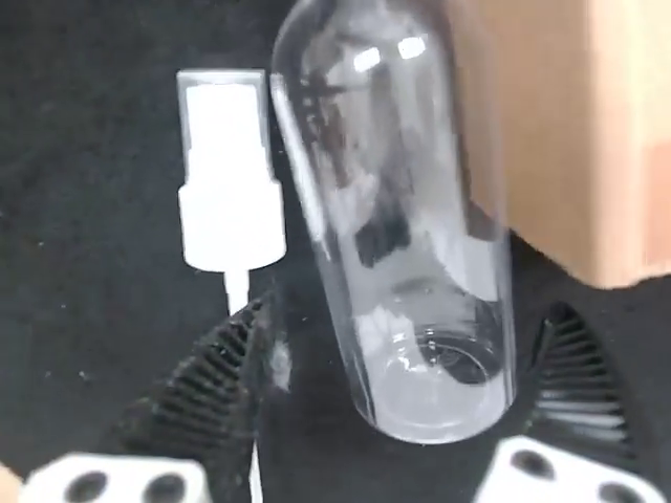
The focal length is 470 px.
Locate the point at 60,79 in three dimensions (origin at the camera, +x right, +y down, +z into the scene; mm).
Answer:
(-62, -39, 110)

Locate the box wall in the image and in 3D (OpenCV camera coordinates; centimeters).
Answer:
(619, 137), at (4.3, -1.6, 7.2)

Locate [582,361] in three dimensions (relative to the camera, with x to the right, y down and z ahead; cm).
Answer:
(5.0, 2.3, 9.4)

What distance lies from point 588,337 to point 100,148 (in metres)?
0.12

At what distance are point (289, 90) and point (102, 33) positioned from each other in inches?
1.73

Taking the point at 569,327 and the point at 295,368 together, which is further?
the point at 295,368

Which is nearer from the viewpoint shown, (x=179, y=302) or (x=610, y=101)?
(x=610, y=101)

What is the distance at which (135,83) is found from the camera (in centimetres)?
11.3

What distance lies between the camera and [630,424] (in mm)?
80

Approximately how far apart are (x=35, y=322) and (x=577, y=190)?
136 millimetres

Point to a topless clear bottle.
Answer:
(409,210)

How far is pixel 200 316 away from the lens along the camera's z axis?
13.7cm

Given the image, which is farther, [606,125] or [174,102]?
[174,102]

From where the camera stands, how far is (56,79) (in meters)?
0.11

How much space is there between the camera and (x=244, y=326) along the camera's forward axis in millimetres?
111

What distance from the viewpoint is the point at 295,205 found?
13.0cm

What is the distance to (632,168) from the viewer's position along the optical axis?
0.07 metres

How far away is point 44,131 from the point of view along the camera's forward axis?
11.4 centimetres

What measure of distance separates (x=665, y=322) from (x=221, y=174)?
157 mm
